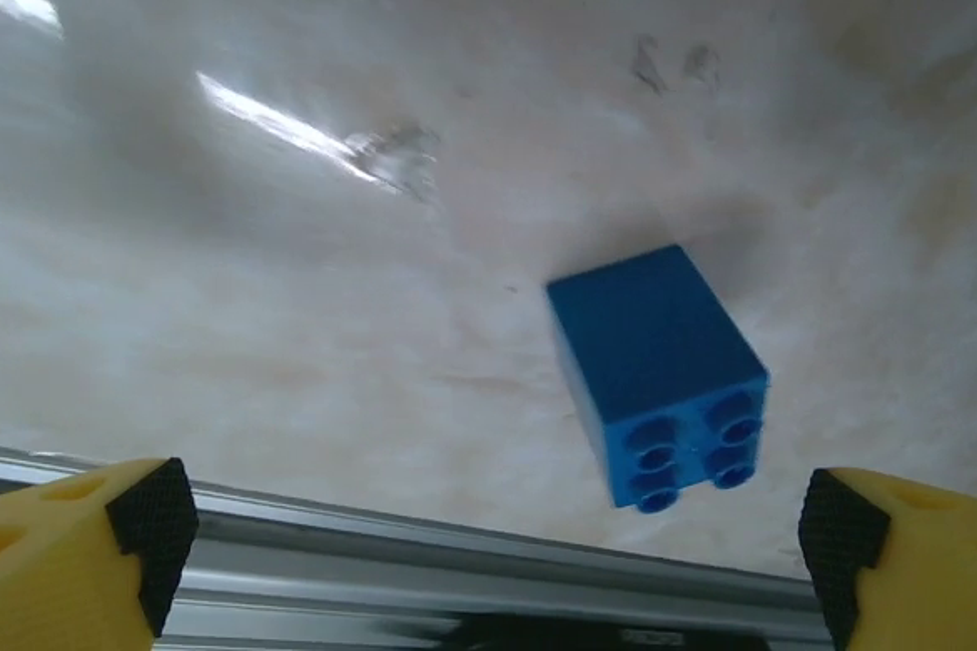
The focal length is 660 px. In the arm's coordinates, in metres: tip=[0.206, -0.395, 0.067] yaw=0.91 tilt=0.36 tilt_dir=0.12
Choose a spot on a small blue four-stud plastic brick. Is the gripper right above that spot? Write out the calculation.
Small blue four-stud plastic brick: pixel (667, 383)
Going straight down, the gripper lands at: (430, 262)
Gap right in the picture: about 0.036 m
Gap up in the picture: about -0.007 m
Picture right, in the arm's axes = (cos(yaw), sin(yaw)) = (cos(0.91), sin(0.91)) = (0.614, 0.790)
Picture up, in the arm's axes = (-sin(yaw), cos(yaw)) = (-0.790, 0.614)
Move = gap right * picture right + gap up * picture up = 0.036 * (0.614, 0.790) + (-0.007) * (-0.790, 0.614) = (0.028, 0.024) m
New position = tip + move = (0.206, -0.395) + (0.028, 0.024) = (0.234, -0.371) m
Distance to move = sqrt(0.028^2 + 0.024^2) = 0.037 m
Lined up (within 0.02 m)? 0.037 >= 0.02, so no
